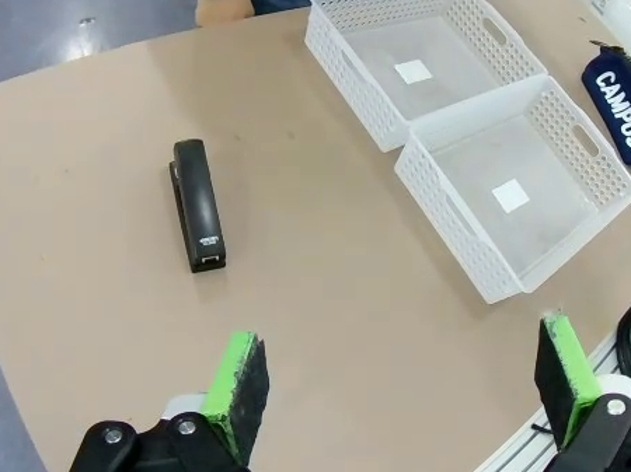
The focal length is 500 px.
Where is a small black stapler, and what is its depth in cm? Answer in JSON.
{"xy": [191, 178], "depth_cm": 42.8}
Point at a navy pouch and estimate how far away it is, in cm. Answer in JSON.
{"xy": [614, 81], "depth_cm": 76.4}
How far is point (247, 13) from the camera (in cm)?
69.6
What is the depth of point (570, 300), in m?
0.59
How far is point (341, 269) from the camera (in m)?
0.50
